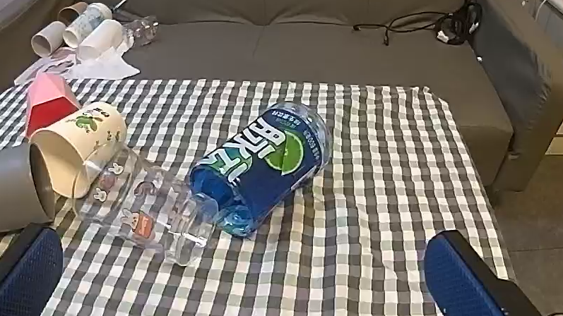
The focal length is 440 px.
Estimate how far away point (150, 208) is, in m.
0.309
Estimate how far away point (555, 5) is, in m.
0.939
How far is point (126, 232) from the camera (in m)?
0.309
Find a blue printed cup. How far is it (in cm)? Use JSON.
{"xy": [263, 166], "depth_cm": 31.7}
